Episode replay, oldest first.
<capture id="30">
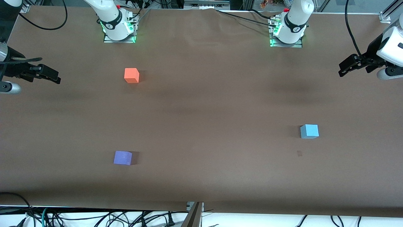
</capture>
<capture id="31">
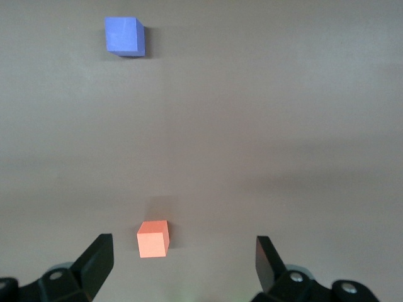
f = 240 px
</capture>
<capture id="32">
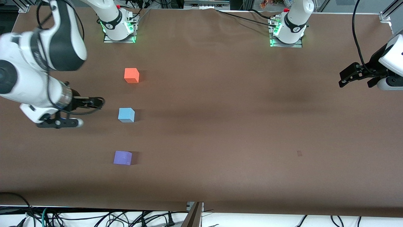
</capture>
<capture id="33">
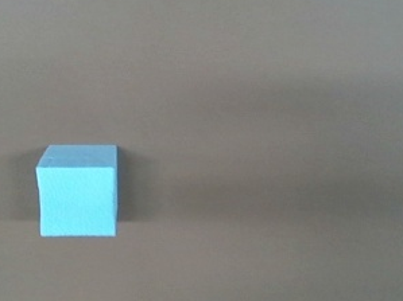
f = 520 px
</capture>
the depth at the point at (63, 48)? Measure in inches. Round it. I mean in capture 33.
17

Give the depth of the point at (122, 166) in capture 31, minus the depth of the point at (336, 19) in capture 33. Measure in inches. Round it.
5

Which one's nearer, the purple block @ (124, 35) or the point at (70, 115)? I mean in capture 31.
purple block @ (124, 35)

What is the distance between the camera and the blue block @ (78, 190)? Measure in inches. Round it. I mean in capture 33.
15

